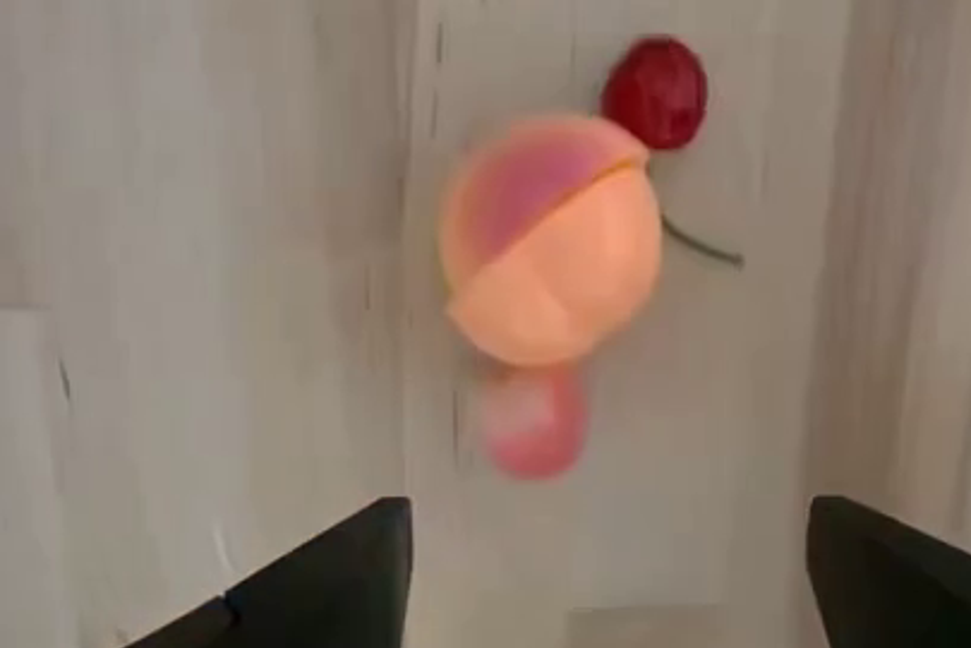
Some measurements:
[request] Gripper-to-tiny red cherry located at column 658, row 80 alignment offset, please.
[reply] Adjust 0.6 inches to the right and 2.4 inches up.
[request] Sideways move to line up with the pale pink-red round fruit located at column 531, row 399, please.
[reply] About 0.6 inches to the left.
[request] What's the approach distance from the fingertips to the tiny red cherry located at column 658, row 80?
[reply] The tiny red cherry located at column 658, row 80: 3.8 inches.
[request] How much reach is still needed along the approach axis to get level with the pale pink-red round fruit located at column 531, row 399?
[reply] Looks like 3.5 inches.
